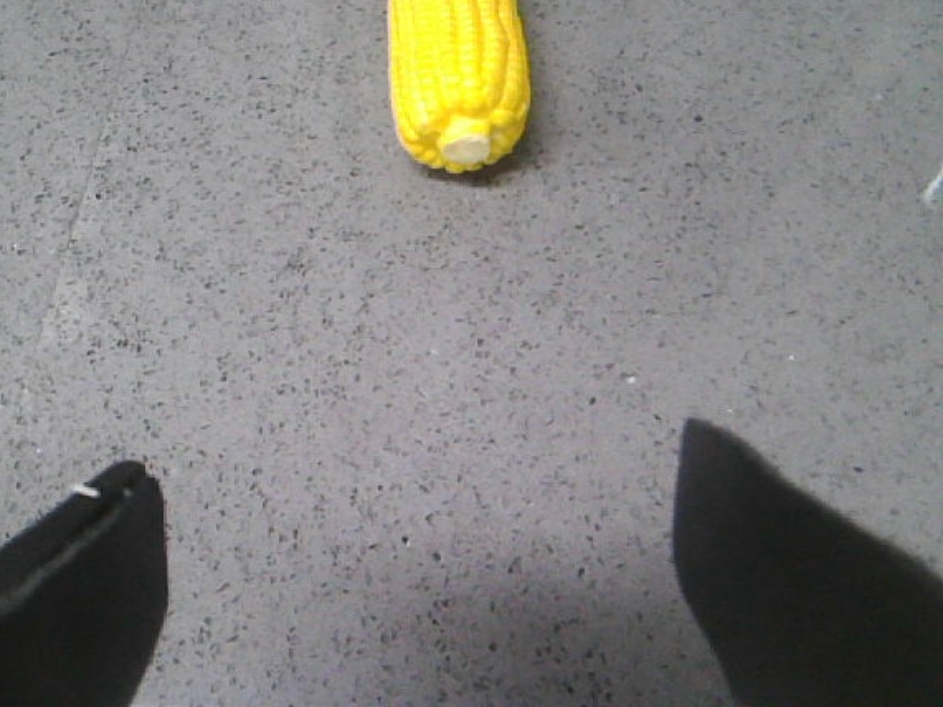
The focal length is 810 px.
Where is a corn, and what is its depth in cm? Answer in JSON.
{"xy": [456, 38], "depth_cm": 28.7}
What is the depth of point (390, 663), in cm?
22.5
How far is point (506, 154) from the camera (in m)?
0.317
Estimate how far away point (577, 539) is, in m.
0.240
